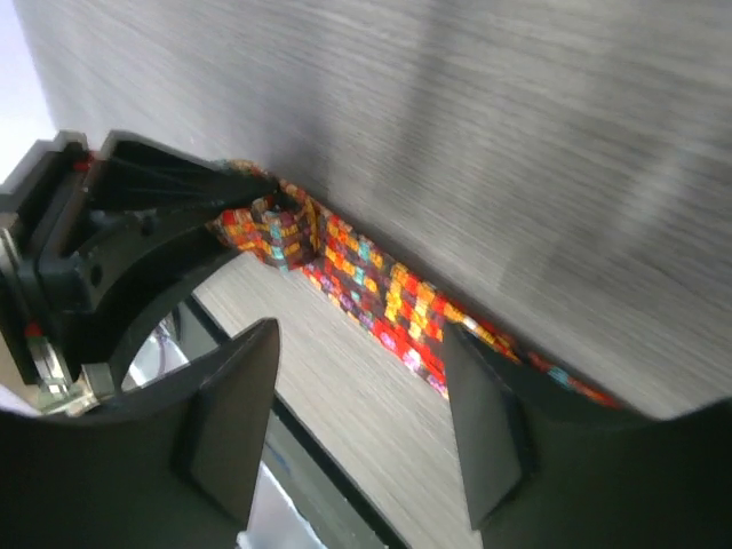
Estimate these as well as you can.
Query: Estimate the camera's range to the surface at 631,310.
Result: It's roughly 12.7 cm from the lens.
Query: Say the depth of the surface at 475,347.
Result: Maybe 11.3 cm.
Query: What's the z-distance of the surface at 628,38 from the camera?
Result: 10.4 cm, roughly.
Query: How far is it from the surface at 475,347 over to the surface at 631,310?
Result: roughly 5.1 cm
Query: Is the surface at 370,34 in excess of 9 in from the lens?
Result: No.
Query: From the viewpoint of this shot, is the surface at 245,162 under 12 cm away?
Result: No.
